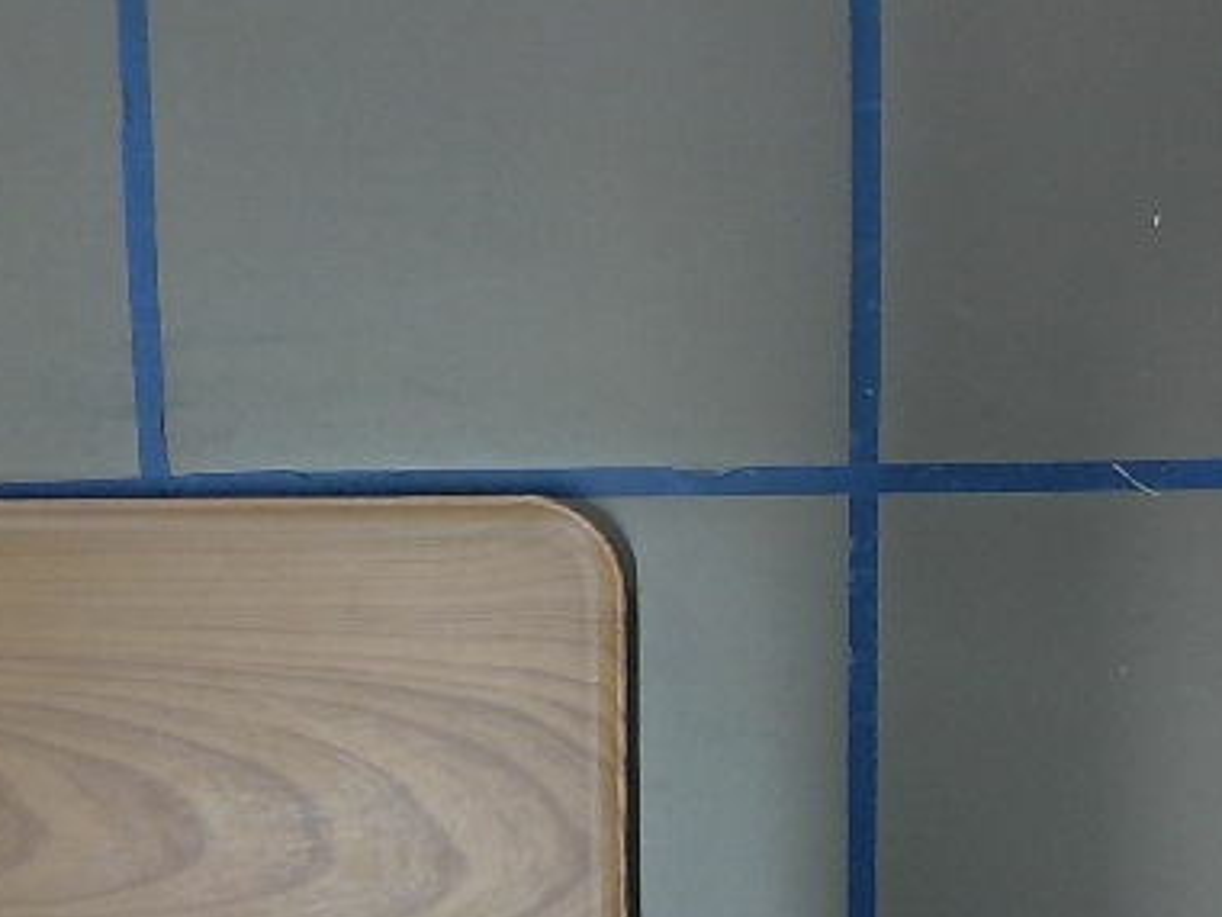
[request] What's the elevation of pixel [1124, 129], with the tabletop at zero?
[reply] Its height is 0.0 cm.
